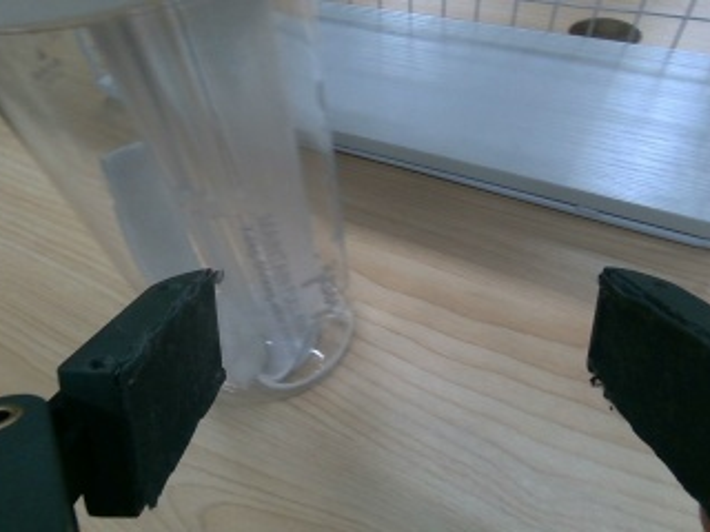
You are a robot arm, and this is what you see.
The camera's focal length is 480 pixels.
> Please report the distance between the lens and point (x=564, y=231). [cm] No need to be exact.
That's 23 centimetres.
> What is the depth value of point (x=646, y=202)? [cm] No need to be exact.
It's 21 centimetres away.
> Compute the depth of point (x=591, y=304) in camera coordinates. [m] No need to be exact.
The camera is 0.20 metres from point (x=591, y=304).
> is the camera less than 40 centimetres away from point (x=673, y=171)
yes
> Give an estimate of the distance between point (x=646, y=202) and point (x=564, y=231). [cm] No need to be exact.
That's roughly 4 centimetres.
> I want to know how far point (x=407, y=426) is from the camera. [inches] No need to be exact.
Depth: 7 inches.
